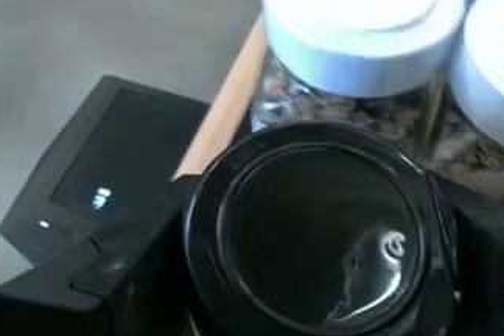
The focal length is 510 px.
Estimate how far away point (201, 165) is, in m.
0.245
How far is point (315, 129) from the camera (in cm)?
9.0
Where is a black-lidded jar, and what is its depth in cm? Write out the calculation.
Pixel: (318, 240)
Edge pixels: (184, 252), (455, 252)
Apparent span = 455 − 184 = 271 px
True span ≈ 4.3 cm
Distance from the camera = focal length × true span ÷ apparent span = 510 × 4.3 ÷ 271 = 8.1 cm
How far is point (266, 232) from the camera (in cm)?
8.1
